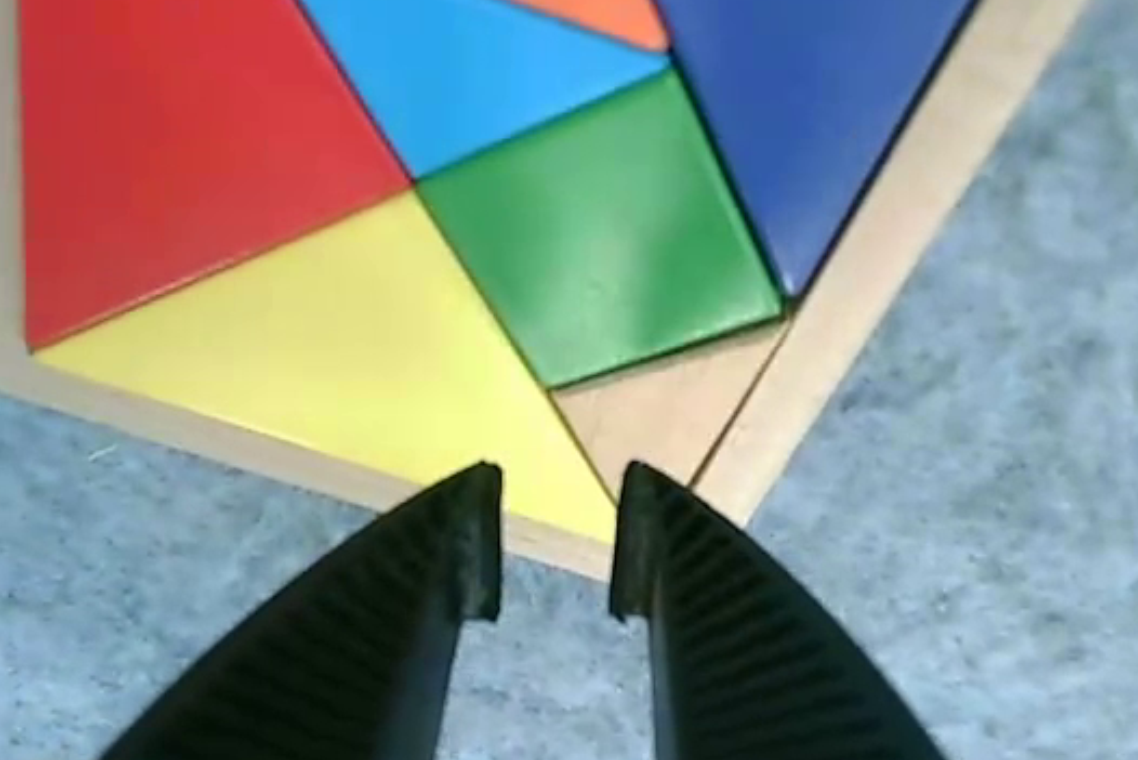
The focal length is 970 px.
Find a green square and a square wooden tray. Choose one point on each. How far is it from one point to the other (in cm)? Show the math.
Green square: pixel (600, 237), depth ≈ 12.3 cm
Square wooden tray: pixel (933, 150), depth ≈ 11.3 cm
Offset in the image plane ≈ 3.9 cm
Depth offset = 12.3 − 11.3 = 1.0 cm
Distance = √(offset in the image plane² + depth offset²) = √(3.9² + 1.0²) = 4.0 cm
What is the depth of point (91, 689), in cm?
21.2
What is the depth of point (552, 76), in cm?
11.2
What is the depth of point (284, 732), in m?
0.082
